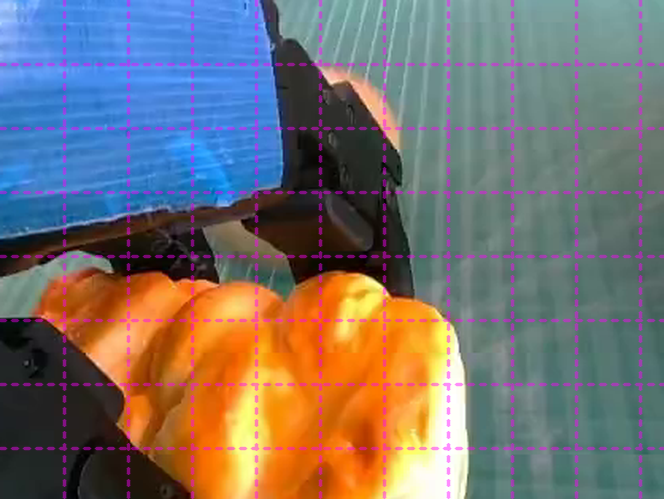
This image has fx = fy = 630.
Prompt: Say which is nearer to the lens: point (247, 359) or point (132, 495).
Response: Point (132, 495)

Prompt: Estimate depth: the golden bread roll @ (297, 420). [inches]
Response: Roughly 4.7 inches

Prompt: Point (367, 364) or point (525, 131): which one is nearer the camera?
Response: Point (367, 364)

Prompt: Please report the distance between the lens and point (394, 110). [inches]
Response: Roughly 11.6 inches

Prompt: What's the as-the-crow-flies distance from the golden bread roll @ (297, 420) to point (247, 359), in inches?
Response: Roughly 0.6 inches

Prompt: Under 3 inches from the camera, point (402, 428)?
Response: No

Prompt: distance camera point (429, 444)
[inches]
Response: Roughly 4.3 inches

